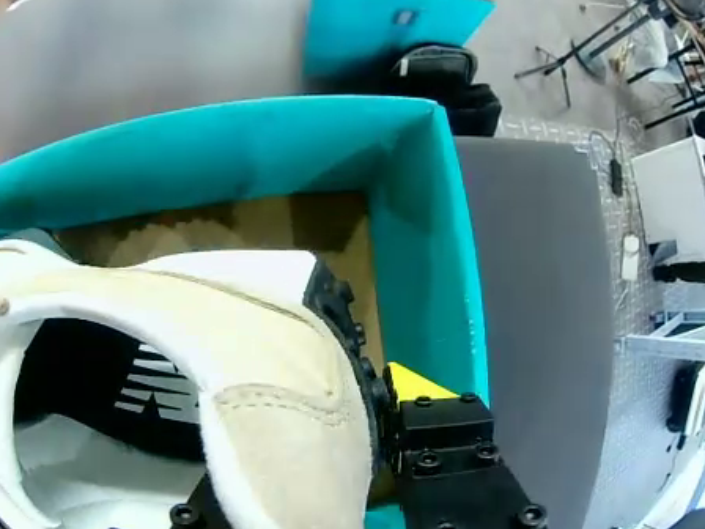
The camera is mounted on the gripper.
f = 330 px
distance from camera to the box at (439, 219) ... 6 inches
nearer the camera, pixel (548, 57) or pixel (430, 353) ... Pixel (430, 353)
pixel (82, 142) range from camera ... 4 inches
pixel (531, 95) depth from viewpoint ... 50 inches
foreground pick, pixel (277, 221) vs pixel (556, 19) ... Pixel (277, 221)
